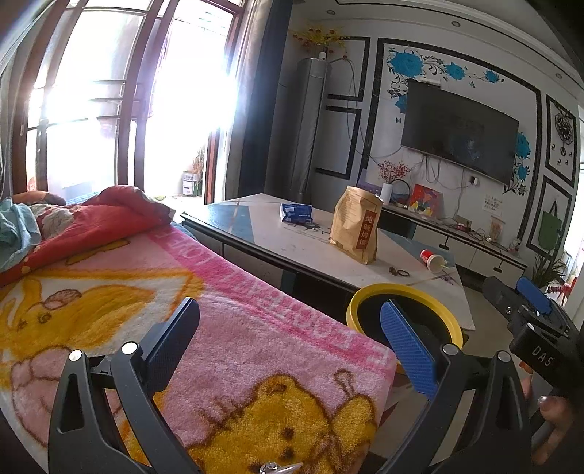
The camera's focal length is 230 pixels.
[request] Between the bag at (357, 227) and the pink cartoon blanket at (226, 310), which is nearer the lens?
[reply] The pink cartoon blanket
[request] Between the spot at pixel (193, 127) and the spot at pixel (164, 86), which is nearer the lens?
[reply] The spot at pixel (164, 86)
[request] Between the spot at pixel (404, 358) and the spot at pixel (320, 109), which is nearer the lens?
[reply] The spot at pixel (404, 358)
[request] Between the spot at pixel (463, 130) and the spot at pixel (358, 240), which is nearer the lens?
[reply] The spot at pixel (358, 240)
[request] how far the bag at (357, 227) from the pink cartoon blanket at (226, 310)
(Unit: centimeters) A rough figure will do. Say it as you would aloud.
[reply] Fifty-nine centimetres
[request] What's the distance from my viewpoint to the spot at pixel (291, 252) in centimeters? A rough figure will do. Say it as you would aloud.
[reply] Eighty-one centimetres
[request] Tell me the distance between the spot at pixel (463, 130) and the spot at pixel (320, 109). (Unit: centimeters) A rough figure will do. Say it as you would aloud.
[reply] One hundred forty-nine centimetres
